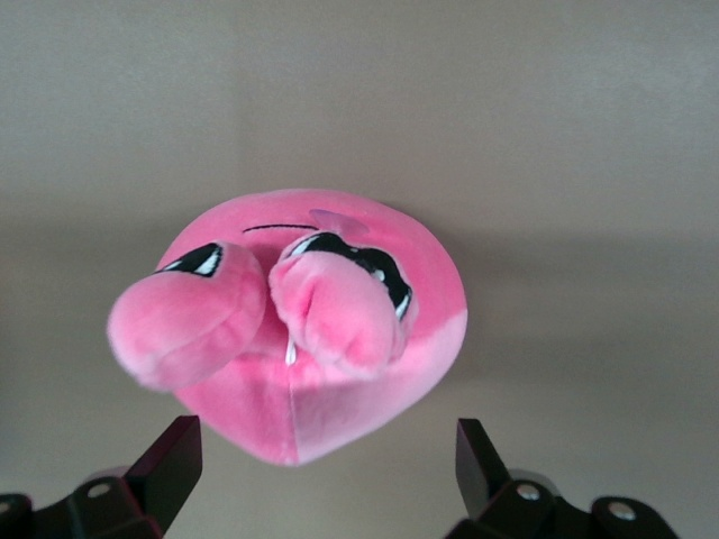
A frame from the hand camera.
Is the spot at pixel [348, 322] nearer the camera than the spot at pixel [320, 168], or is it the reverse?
the spot at pixel [348, 322]
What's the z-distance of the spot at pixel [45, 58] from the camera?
28.5 cm
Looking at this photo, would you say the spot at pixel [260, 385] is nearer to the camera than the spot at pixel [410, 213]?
yes
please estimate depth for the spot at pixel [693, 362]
32.7 cm
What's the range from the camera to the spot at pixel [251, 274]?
15.6 cm
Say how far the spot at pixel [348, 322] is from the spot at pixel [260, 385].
6.7 cm
